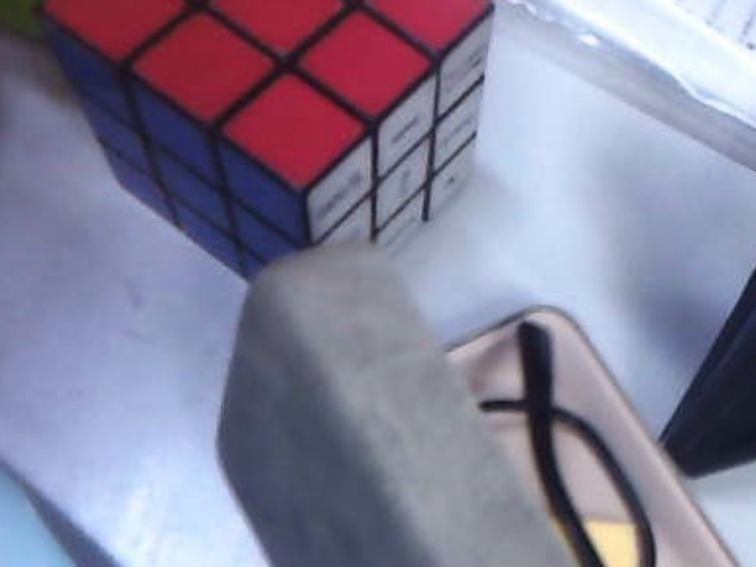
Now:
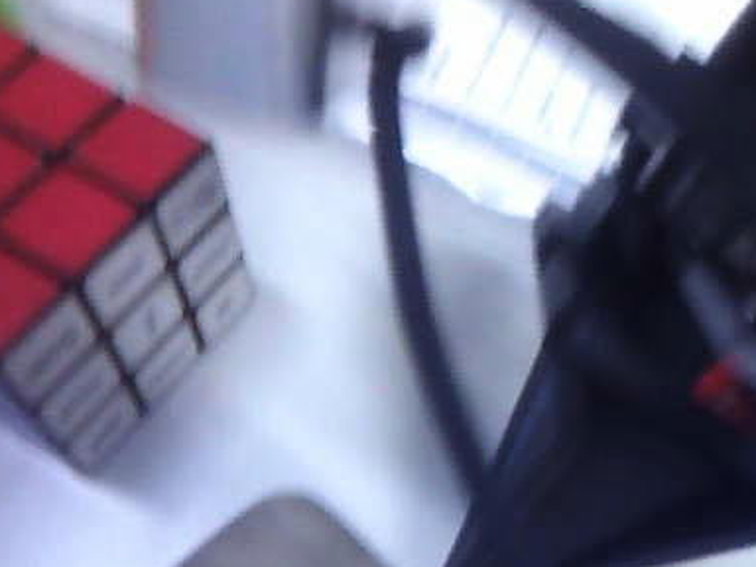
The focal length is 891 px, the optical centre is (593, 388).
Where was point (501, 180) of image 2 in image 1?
[705, 86]
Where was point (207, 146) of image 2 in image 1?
[492, 7]
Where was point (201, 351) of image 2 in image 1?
[424, 220]
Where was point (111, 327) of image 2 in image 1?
[382, 177]
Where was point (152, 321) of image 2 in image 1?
[406, 180]
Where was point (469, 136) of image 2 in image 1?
[677, 40]
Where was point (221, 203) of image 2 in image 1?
[481, 73]
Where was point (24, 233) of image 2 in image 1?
[329, 70]
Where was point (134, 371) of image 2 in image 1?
[381, 226]
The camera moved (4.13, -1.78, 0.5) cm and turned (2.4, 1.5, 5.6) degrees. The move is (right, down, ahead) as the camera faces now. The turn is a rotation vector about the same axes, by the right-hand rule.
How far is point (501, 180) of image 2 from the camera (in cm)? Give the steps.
In image 1: (705, 86)
Lens distortion: small
Corrected for the turn = (705, 86) rotated by (-2.4, -1.5, -5.6) degrees = (652, 120)
Shift in x = 652 - 501 = 151 px
Pixels from centre = 652 - 593 = 59 px
Depth = (focal length × move right - pixels from centre × move ahead) / shift = (891 × 4.13 - 59 × 0.5) / 151 = (3679.83 - 29.5) / 151 = 3650.33 / 151 = 24.2 cm
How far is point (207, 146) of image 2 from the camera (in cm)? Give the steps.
In image 1: (492, 7)
Lens distortion: small
Corrected for the turn = (492, 7) rotated by (-2.4, -1.5, -5.6) degrees = (436, 62)
Shift in x = 436 - 207 = 229 px
Pixels from centre = 436 - 593 = -157 px
Depth = (focal length × move right - pixels from centre × move ahead) / shift = (891 × 4.13 - (-157) × 0.5) / 229 = (3679.83 - (-78.5)) / 229 = 3758.33 / 229 = 16.4 cm
